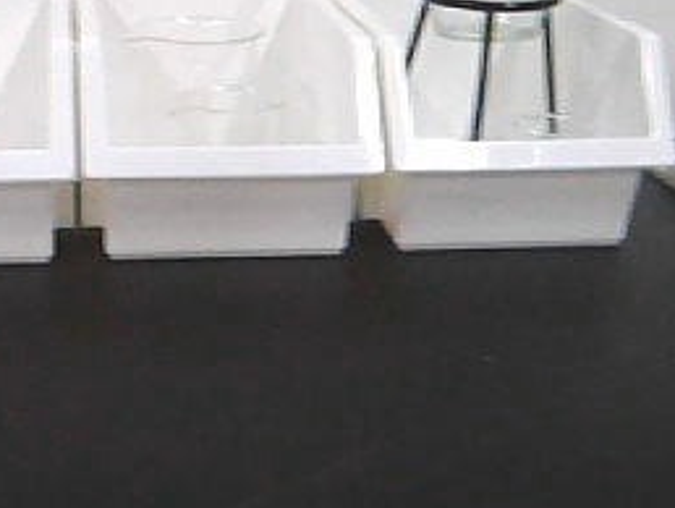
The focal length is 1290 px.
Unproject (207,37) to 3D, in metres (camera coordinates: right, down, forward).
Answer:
(-0.083, -0.138, 0.831)

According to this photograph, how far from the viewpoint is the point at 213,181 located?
67.2 cm

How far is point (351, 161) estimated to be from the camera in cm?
67.0

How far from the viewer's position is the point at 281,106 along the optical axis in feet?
2.61

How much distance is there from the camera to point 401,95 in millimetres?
689

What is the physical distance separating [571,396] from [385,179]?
7.92 inches

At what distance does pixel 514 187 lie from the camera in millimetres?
712

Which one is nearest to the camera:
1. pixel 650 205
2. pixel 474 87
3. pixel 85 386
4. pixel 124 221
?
pixel 85 386

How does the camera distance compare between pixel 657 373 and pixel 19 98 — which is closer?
pixel 657 373

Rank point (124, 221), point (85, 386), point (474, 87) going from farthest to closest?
point (474, 87) > point (124, 221) > point (85, 386)

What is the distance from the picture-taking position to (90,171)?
0.64m

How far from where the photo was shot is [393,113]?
686mm

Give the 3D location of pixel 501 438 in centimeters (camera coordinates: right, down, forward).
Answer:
(6.6, 7.5, 53.0)

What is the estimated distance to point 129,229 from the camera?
2.227ft

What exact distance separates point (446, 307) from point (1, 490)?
263 millimetres

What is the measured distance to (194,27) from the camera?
833 mm

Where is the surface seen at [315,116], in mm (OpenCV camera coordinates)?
(-13, -78, 742)

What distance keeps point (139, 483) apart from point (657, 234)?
398 mm

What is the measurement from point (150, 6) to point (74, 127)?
201 mm

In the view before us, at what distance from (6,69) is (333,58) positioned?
22.4cm

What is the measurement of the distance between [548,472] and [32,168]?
0.971 feet
